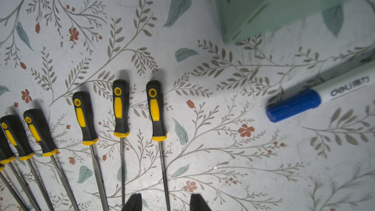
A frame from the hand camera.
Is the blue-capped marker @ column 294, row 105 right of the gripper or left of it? right
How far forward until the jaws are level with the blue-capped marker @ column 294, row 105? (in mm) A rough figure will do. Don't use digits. sixty millimetres
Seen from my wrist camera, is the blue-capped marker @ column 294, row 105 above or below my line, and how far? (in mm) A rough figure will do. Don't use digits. forty-one millimetres up
